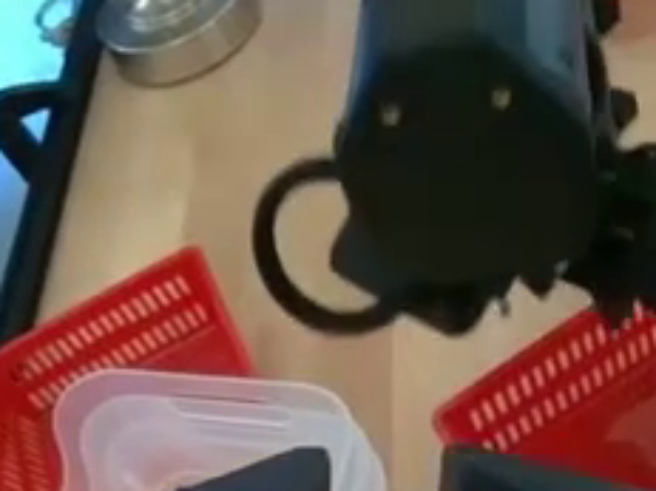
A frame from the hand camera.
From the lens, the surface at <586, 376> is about 0.449 meters away.
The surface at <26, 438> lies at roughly 0.510 meters from the camera.
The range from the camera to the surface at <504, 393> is 0.435 meters.
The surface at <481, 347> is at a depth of 0.495 meters.
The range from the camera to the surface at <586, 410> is 0.452 meters.
